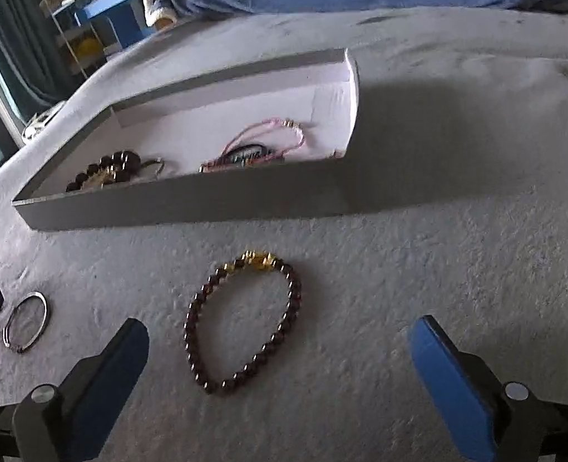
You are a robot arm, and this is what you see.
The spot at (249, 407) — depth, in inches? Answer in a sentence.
The depth of the spot at (249, 407) is 4.6 inches.
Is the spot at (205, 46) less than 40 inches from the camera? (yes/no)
yes
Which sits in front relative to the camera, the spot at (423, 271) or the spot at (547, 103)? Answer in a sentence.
Of the spot at (423, 271) and the spot at (547, 103), the shallower in depth is the spot at (423, 271).
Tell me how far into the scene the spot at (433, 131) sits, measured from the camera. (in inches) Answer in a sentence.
The z-distance from the camera to the spot at (433, 131) is 8.8 inches.
